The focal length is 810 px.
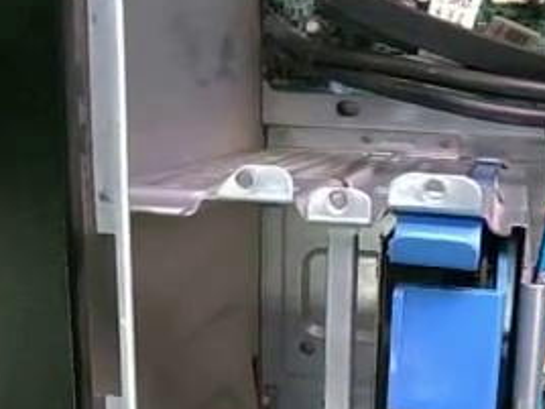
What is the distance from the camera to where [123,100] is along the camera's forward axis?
0.152 meters

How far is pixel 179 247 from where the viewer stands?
24.2 centimetres

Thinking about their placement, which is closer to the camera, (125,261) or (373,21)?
(125,261)

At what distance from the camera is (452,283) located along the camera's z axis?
15.1cm

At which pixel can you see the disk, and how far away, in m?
(448, 330), 0.149 m

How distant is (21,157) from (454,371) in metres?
0.088

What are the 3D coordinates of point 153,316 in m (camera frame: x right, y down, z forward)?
(-0.032, 0.031, 0.224)

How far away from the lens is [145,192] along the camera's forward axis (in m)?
0.170

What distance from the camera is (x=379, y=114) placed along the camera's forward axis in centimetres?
29.9

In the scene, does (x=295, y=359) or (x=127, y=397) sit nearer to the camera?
(x=127, y=397)

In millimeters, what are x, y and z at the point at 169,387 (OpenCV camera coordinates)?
(-29, 52, 233)

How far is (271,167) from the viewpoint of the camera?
0.154 metres

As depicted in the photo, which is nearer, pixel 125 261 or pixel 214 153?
pixel 125 261

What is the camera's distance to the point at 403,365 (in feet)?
0.500

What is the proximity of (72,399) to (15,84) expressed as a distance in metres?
0.058

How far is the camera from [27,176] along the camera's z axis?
152 millimetres

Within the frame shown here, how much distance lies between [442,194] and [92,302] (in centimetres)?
6.9
